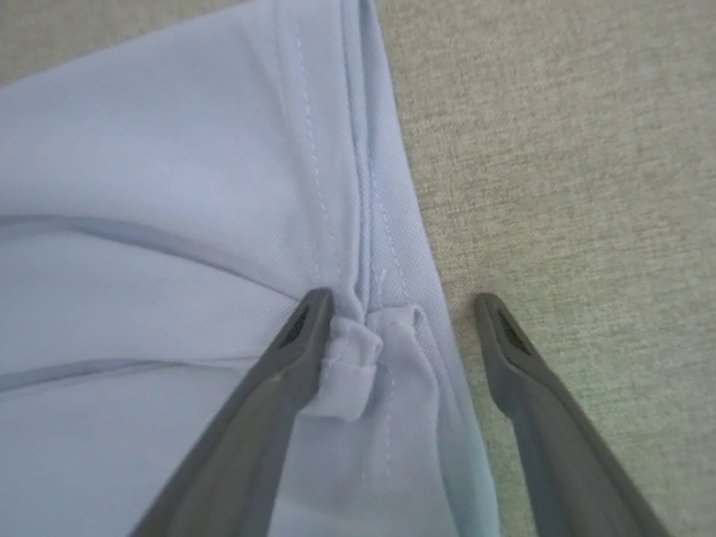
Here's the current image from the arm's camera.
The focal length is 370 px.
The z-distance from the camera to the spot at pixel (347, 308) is 0.108 m.
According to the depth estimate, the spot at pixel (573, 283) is 0.092 m from the camera.
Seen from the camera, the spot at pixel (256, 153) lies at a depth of 0.114 m.
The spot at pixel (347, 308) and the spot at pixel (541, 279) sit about 0.054 m from each other.
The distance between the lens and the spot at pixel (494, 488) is 0.099 m.
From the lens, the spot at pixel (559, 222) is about 0.093 m away.
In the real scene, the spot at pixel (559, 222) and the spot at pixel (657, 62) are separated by 0.048 m, point to point.
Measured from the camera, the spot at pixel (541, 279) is 0.095 m away.
